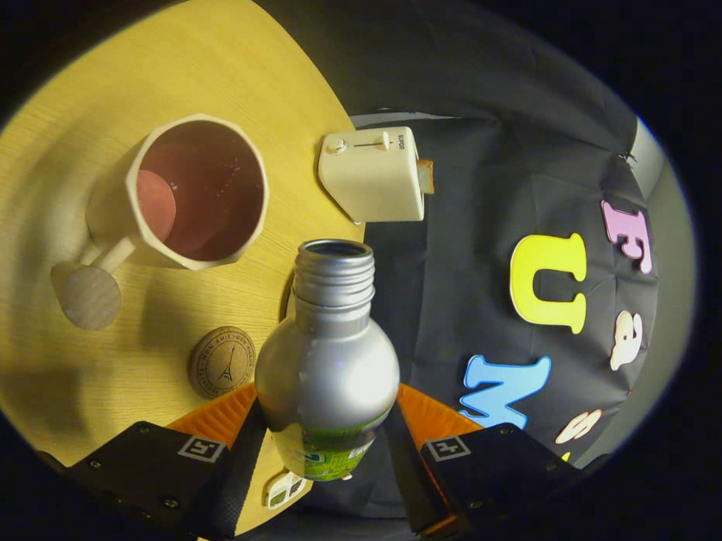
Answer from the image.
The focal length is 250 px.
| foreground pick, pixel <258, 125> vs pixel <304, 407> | Pixel <304, 407> |
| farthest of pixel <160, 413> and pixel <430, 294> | Pixel <430, 294> |
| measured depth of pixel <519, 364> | 21in |
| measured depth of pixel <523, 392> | 20in |
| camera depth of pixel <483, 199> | 25in |
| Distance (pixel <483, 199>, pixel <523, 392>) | 25in |
